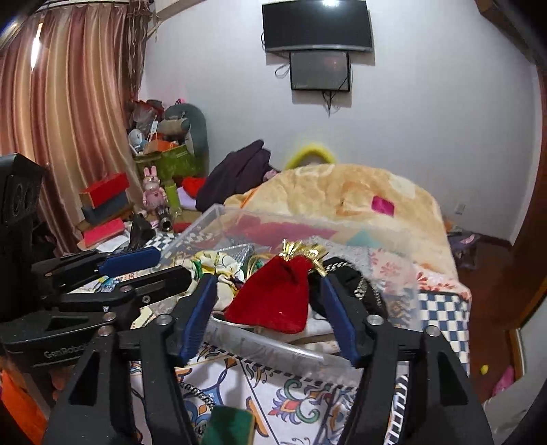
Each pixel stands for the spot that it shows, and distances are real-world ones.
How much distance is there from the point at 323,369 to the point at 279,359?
36 millimetres

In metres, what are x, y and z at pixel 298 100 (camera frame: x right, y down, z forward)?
(0.216, -0.887, 1.285)

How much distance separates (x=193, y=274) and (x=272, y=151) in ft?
4.95

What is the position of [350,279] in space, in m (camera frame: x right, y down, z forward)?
(0.065, 0.041, 0.154)

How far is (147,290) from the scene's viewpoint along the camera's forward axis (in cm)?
10.5

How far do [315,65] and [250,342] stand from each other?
58.18 inches

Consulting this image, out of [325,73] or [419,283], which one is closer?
[419,283]

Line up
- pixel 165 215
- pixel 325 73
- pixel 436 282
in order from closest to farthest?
pixel 436 282
pixel 165 215
pixel 325 73

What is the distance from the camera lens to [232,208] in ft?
0.94

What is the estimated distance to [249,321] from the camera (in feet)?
0.48

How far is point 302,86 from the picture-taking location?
3.799ft

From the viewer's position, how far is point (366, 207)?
621 millimetres

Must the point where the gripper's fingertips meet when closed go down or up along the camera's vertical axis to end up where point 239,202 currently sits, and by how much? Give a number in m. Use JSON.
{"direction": "up", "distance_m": 0.126}

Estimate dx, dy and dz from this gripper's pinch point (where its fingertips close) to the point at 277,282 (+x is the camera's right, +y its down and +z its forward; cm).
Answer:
(0.7, 0.9, 4.1)

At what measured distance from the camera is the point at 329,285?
0.338 ft

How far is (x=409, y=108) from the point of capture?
1009 mm

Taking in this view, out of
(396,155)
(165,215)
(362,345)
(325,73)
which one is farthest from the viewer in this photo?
(396,155)

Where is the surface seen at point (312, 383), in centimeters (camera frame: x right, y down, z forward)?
(4.2, 14.4, 15.3)

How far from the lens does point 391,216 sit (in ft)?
1.94

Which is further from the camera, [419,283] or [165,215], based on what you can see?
[165,215]

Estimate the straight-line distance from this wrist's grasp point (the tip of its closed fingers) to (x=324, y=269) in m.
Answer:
0.06

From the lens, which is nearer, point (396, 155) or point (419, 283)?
point (419, 283)

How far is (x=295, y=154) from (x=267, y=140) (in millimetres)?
242

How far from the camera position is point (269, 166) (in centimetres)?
99.2

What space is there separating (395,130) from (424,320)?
4.605ft

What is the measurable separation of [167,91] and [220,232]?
6.543 ft

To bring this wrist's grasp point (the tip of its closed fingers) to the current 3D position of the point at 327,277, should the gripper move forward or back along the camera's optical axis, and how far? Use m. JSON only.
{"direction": "back", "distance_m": 0.020}
